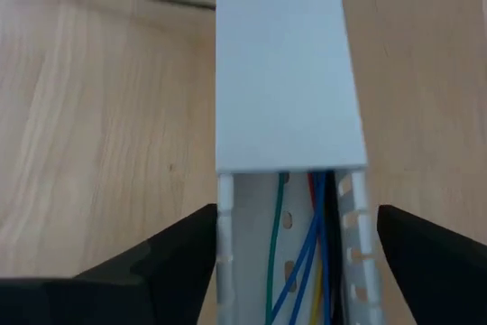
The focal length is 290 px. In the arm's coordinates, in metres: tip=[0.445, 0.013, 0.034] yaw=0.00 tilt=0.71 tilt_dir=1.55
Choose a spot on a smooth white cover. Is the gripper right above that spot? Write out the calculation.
Smooth white cover: pixel (288, 90)
Going straight down, the gripper lands at: (298, 225)
Error right in the image: about -0.006 m
Error up in the image: about 0.038 m
Image right, in the arm's axes = (cos(yaw), sin(yaw)) = (cos(0.00), sin(0.00)) = (1.000, 0.000)
Image up, in the arm's axes = (-sin(yaw), cos(yaw)) = (0.000, 1.000)
Move = error right * image right + error up * image up = -0.006 * (1.000, 0.000) + 0.038 * (0.000, 1.000) = (-0.006, 0.038) m
Target = tip + move = (0.445, 0.013) + (-0.006, 0.038) = (0.439, 0.051) m
Distance to move = sqrt((-0.006)^2 + 0.038^2) = 0.038 m
Lined up (within 0.02 m)? 0.038 >= 0.02, so no
